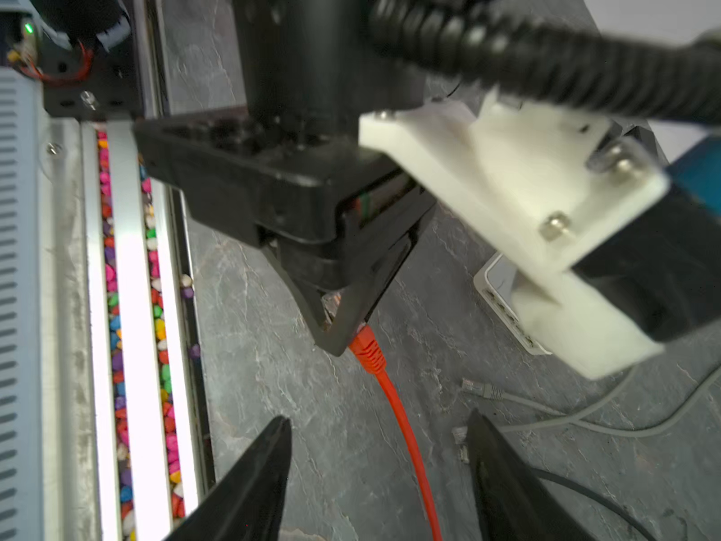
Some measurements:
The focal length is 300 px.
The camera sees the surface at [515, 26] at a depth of 0.05 metres.
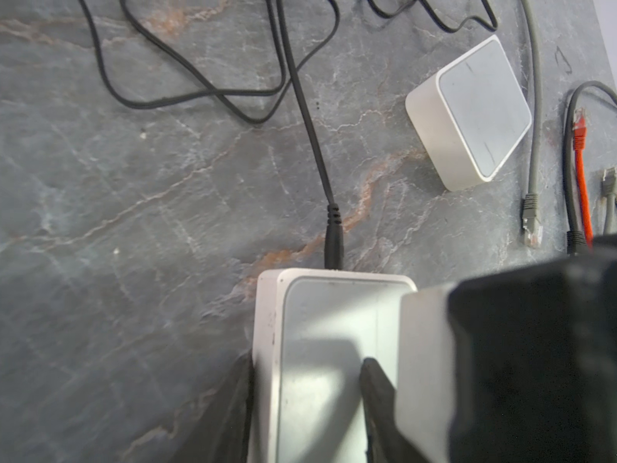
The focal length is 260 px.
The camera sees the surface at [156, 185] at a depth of 0.09 metres.
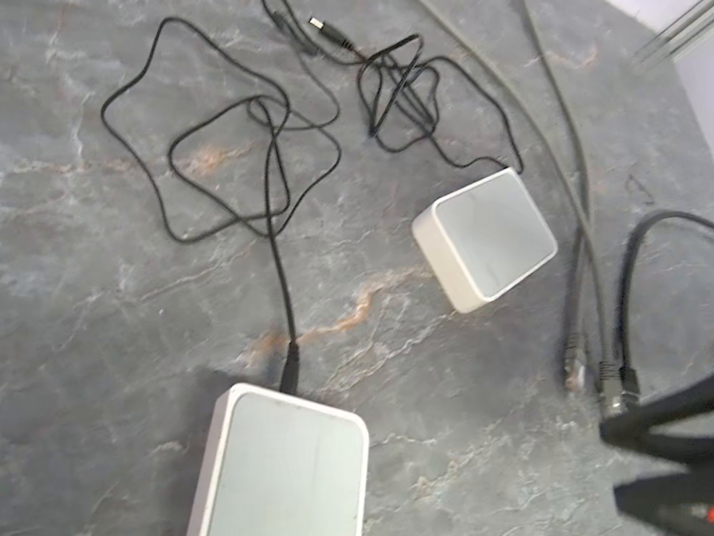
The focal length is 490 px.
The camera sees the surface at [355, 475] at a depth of 0.22 metres.
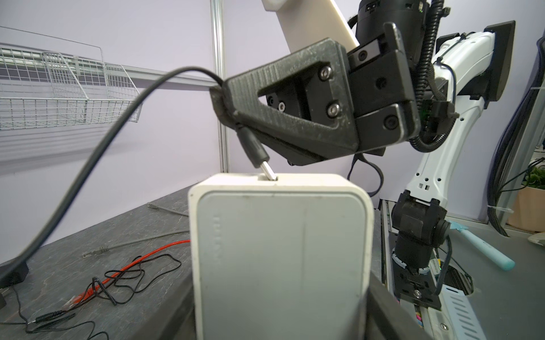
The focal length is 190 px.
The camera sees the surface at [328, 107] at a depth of 0.11 metres.
